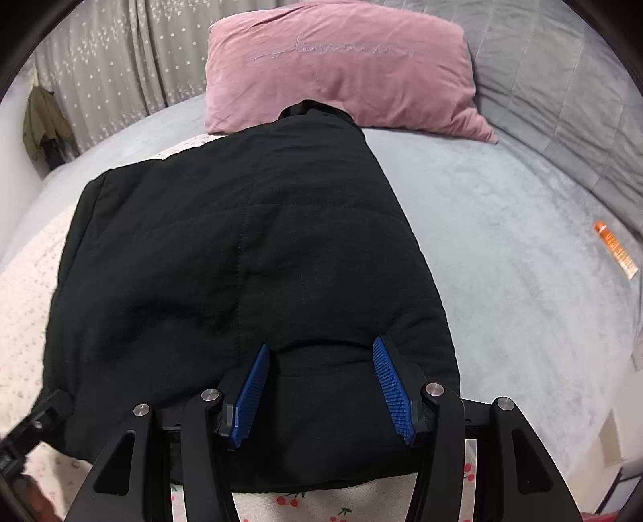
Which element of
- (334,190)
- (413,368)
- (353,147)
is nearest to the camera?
(413,368)

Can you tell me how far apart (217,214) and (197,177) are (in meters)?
0.064

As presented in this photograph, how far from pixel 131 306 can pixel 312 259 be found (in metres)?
0.114

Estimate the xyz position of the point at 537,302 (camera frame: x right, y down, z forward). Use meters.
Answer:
(0.210, 0.019, 0.176)

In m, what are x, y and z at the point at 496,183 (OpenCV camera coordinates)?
(0.272, -0.157, 0.298)

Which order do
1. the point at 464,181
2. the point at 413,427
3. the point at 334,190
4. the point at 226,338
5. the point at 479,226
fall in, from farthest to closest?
the point at 464,181 → the point at 479,226 → the point at 334,190 → the point at 226,338 → the point at 413,427

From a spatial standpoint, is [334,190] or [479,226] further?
[479,226]

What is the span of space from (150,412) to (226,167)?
0.186m

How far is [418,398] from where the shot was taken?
0.235 ft

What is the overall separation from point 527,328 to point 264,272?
0.720 ft

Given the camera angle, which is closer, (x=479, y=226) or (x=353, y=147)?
(x=353, y=147)

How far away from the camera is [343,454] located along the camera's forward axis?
87 mm

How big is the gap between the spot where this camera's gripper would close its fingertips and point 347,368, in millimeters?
22

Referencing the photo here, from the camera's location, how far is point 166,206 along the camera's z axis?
6.42 inches

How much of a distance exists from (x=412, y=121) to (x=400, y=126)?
26 mm

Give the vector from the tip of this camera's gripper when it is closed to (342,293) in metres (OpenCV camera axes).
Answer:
(0.009, -0.031, -0.007)

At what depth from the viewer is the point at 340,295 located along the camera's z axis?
0.122 metres

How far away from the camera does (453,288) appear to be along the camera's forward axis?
0.621 ft

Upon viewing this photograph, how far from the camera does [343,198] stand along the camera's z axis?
14.6 cm

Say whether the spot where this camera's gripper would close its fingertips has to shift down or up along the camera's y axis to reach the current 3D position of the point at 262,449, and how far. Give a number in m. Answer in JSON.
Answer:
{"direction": "down", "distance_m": 0.035}

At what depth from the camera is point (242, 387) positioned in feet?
0.264

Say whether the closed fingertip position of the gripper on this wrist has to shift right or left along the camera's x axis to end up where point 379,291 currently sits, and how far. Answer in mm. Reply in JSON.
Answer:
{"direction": "right", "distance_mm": 27}

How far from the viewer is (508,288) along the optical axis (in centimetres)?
18.7

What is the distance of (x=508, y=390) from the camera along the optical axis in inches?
5.34

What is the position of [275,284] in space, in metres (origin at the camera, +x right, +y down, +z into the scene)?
(-0.025, 0.000, 0.129)

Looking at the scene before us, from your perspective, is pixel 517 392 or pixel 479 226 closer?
pixel 517 392

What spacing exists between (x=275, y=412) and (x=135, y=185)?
219mm
